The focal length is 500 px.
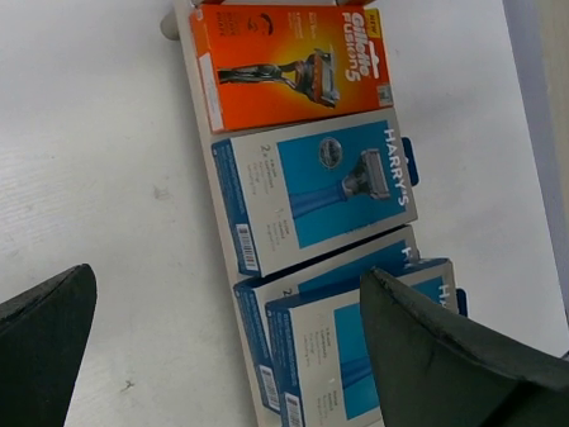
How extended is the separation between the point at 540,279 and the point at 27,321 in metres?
0.849

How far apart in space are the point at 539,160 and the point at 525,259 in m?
0.162

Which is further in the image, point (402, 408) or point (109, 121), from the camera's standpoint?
point (109, 121)

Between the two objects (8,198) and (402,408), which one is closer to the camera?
(402,408)

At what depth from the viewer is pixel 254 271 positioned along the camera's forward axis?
1.311 ft

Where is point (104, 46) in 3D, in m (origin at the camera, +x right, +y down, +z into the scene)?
(-0.158, -0.147, 0.425)

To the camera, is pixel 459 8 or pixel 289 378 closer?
pixel 289 378

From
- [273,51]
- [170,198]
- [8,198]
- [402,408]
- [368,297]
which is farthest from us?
[170,198]

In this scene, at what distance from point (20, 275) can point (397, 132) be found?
35.8 cm

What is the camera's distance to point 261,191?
0.395 meters

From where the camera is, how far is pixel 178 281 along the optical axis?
457mm

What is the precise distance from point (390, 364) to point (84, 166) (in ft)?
1.175

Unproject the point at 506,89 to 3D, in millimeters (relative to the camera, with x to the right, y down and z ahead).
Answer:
(334, -188, 778)

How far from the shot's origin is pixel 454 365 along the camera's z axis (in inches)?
3.37

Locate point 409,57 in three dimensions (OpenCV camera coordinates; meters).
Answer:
(0.160, -0.200, 0.653)

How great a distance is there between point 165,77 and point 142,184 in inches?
4.04

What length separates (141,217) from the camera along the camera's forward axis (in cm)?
43.9

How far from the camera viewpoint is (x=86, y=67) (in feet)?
1.364

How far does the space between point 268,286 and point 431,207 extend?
13.59 inches

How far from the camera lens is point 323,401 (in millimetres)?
382

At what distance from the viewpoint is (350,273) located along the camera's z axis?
1.454ft

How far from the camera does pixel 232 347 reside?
48.8 centimetres

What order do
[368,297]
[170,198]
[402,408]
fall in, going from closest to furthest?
[402,408]
[368,297]
[170,198]
